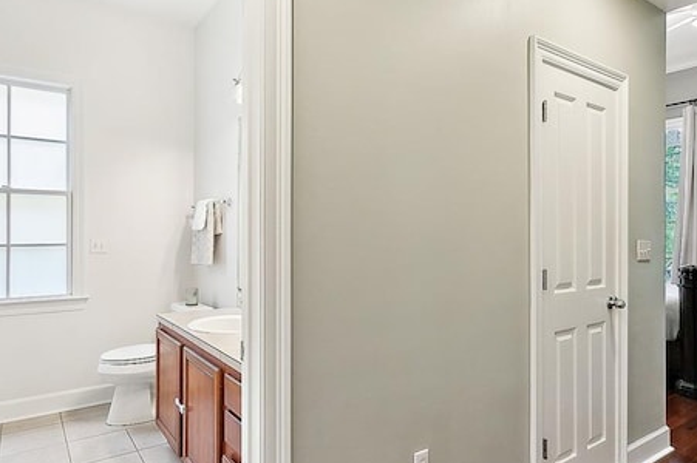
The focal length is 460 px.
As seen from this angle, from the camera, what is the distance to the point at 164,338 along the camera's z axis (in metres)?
2.41

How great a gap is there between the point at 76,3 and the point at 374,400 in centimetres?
343

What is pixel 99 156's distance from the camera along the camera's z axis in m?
3.23

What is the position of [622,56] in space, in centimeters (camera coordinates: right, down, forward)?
(142, -93, 261)

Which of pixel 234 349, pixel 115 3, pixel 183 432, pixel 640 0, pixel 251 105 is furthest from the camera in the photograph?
pixel 115 3

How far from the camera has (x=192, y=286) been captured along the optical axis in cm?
368

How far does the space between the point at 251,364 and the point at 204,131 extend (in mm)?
2687

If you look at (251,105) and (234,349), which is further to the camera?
(234,349)

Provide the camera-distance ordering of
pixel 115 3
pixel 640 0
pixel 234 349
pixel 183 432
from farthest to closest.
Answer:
pixel 115 3 → pixel 640 0 → pixel 183 432 → pixel 234 349

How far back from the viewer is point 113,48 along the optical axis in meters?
3.30

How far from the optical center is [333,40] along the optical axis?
1.42 metres

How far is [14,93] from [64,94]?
0.31 m

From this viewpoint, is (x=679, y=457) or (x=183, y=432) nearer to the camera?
(x=183, y=432)

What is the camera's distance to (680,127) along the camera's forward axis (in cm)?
577

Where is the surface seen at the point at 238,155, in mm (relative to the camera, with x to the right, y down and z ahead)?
(-751, -517, 3034)

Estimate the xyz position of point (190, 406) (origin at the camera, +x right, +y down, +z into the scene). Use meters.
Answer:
(-0.74, 0.82, 2.07)

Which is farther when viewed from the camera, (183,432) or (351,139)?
(183,432)

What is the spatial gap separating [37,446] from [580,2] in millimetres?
3748

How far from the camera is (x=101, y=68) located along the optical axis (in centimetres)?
324

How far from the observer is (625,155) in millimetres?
2579

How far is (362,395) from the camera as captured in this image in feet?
4.87

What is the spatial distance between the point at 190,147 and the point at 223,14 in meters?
1.06

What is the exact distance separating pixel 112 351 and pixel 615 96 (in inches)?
136
